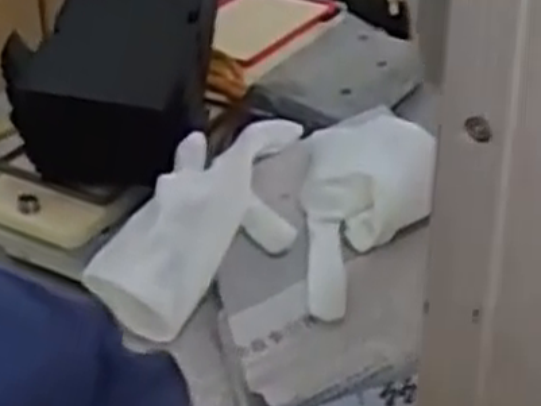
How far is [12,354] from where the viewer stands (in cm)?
26.9

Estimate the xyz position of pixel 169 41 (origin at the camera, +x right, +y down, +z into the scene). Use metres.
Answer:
(-0.059, -0.096, 0.612)

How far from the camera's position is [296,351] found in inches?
20.91

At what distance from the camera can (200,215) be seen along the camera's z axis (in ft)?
1.856

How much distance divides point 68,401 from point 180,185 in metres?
0.285

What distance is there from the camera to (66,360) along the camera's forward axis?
287 millimetres

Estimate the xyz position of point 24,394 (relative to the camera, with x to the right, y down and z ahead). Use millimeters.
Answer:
(-61, 47, 267)

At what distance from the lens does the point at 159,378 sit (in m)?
0.328

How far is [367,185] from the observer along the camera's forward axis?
22.63 inches

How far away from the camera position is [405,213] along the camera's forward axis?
57.4 centimetres

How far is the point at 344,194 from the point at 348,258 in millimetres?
35

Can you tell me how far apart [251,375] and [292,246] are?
0.079 meters

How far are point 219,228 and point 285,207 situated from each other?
0.133ft

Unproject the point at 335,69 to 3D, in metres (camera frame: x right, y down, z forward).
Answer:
(0.050, -0.104, 0.798)

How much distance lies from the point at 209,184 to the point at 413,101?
230 millimetres

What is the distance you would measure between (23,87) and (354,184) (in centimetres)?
18.7

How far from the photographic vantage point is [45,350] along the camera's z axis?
0.281m

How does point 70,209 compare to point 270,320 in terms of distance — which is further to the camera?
point 70,209

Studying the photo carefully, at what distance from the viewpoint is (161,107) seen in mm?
546
